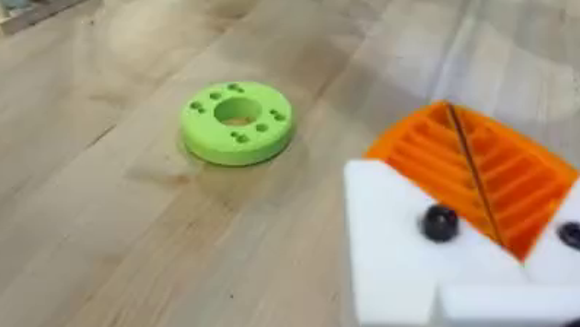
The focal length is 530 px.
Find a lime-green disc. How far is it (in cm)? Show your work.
Location: (236, 116)
Opposite edges: (181, 124), (292, 124)
Apparent size = 292 - 181 = 111 px
True size ≈ 8.5 cm
Depth = focal length · true size / apparent size = 530 · 8.5 / 111 = 40.6 cm
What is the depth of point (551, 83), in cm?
51.2
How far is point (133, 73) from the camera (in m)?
0.492
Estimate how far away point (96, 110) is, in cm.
44.6
